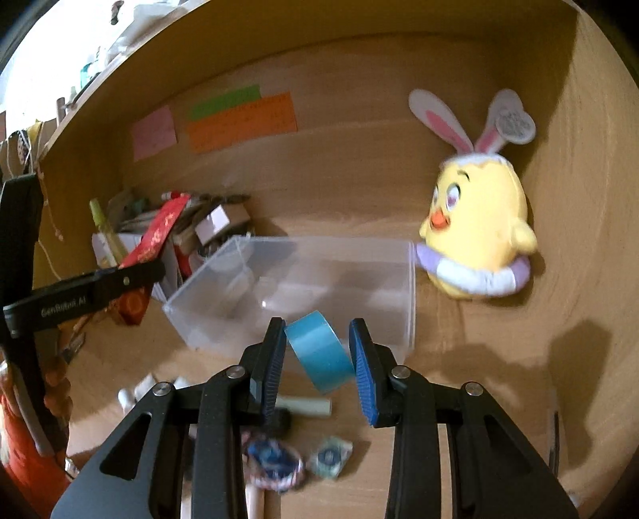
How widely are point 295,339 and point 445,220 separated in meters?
0.224

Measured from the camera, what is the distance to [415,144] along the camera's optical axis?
12.04 inches

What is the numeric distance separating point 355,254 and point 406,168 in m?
0.158

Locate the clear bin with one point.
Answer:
(295,287)

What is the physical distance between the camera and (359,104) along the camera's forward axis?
0.293 meters

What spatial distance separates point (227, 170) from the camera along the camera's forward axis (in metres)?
0.397

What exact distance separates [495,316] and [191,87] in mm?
587

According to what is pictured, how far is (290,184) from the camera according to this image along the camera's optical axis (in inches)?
15.35

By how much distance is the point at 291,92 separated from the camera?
0.301 metres

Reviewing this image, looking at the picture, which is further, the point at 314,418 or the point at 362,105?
the point at 362,105

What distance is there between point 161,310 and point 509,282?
496mm

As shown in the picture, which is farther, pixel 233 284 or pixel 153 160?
pixel 153 160

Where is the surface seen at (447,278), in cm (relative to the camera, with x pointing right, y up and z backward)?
(13.3, -1.3, -22.3)

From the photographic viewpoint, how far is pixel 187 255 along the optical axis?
392 mm

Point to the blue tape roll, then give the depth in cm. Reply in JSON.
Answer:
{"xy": [317, 351], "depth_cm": 9.9}

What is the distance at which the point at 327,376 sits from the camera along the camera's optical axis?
9.8 cm

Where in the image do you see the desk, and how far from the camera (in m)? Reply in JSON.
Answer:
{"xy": [479, 359], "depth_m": 0.204}

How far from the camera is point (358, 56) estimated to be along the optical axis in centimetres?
24.9

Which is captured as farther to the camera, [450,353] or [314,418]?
[450,353]

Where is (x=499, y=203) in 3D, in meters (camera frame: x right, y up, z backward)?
(0.186, 0.062, -0.191)
